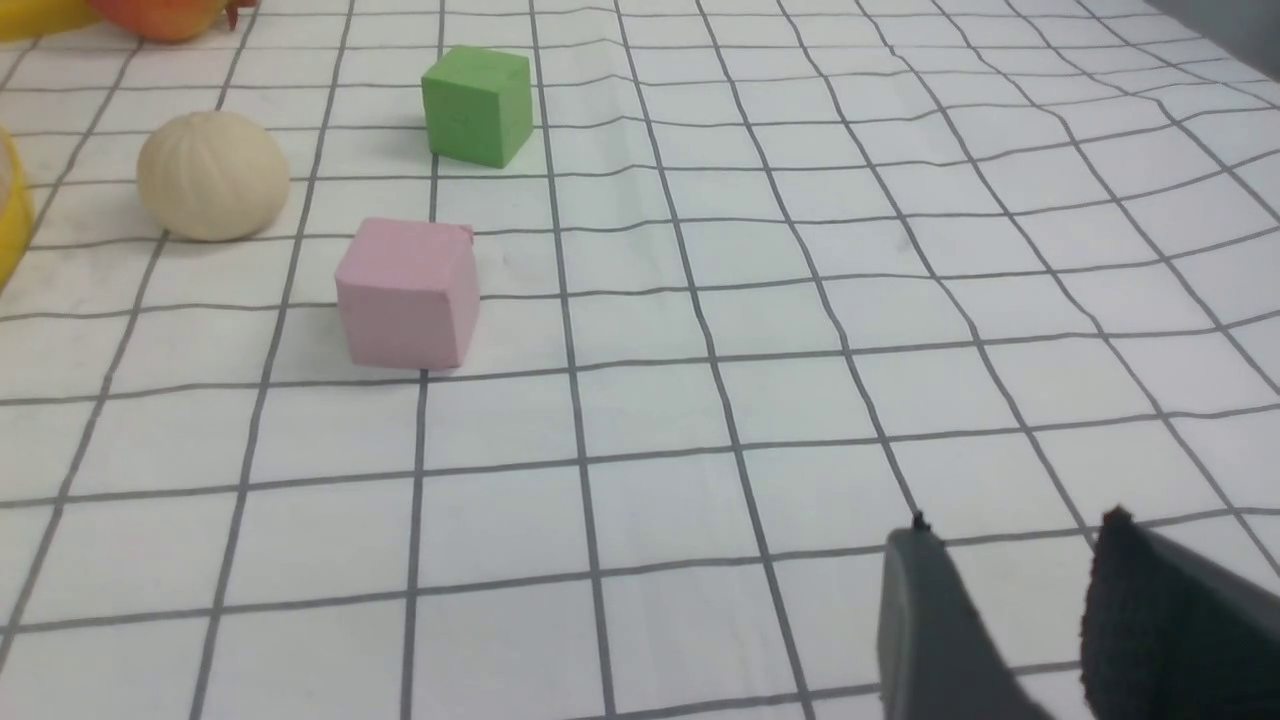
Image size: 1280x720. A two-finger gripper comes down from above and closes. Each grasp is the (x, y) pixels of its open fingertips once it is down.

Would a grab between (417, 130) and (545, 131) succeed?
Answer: Yes

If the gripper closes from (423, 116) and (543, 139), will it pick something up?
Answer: Yes

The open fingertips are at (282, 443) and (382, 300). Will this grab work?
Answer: No

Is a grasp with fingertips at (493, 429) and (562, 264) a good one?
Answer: No

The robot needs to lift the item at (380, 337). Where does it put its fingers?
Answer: [[328, 307], [506, 322]]

